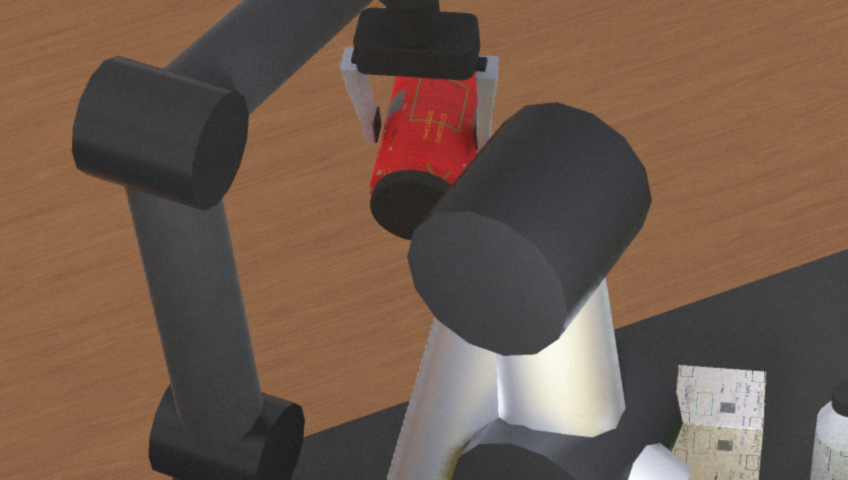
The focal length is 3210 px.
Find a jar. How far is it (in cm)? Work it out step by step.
Location: (422, 149)
Endpoints: (407, 239), (445, 80)
Size in the image = √((445 - 407)² + (239 - 80)²) = 163 px
True size ≈ 14.4 cm
Distance = focal length × true size / size in the image = 3210 × 14.4 / 163 = 283.6 cm
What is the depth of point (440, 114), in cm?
277.7
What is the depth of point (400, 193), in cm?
274.4
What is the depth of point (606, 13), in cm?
418.5
